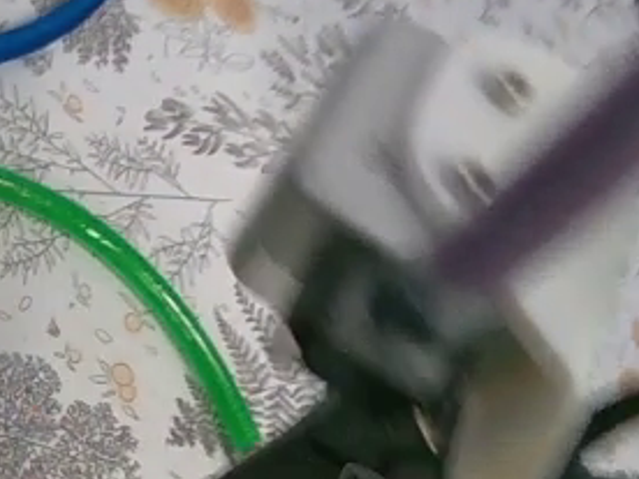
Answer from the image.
Guess how far pixel (x=123, y=61) is from the lens.
a. 31.4 centimetres b. 45.2 centimetres
b.
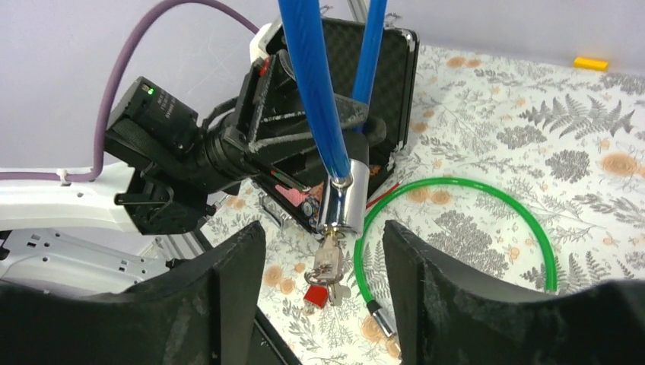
Guess how far pixel (x=61, y=113) is from the lens.
a. 59.6 centimetres b. 114.0 centimetres
a.
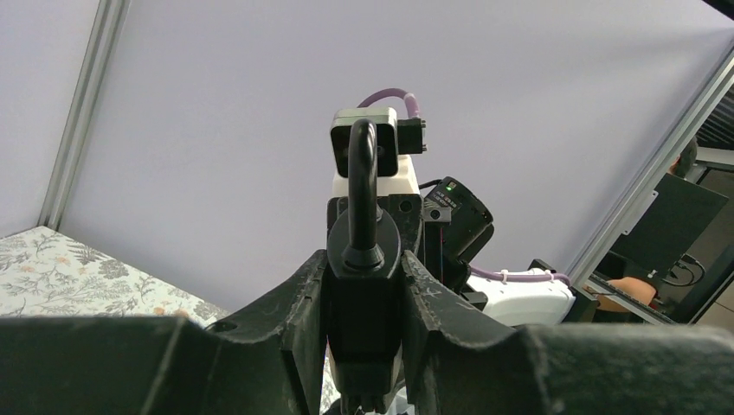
Guess how far pixel (x=151, y=288) is from the lens.
a. 41.9 centimetres b. 74.3 centimetres c. 131.9 centimetres
b.
